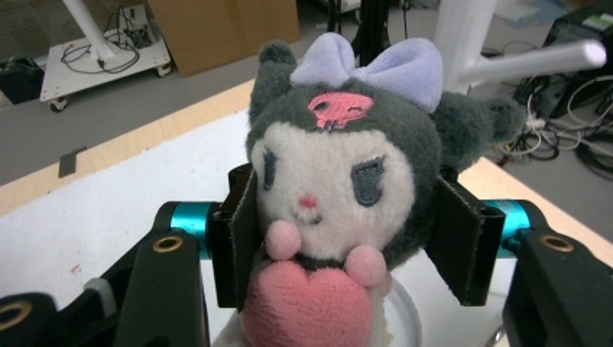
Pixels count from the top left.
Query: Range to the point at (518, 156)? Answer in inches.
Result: About 44.6 inches.
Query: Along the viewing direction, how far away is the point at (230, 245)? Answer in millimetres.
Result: About 69 millimetres.
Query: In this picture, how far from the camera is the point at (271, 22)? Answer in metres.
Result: About 1.788 metres.
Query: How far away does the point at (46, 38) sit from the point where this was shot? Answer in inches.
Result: About 81.7 inches.
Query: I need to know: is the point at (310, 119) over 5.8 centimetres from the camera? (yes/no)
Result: Yes.
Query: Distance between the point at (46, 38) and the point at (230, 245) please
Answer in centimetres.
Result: About 278.6 centimetres.
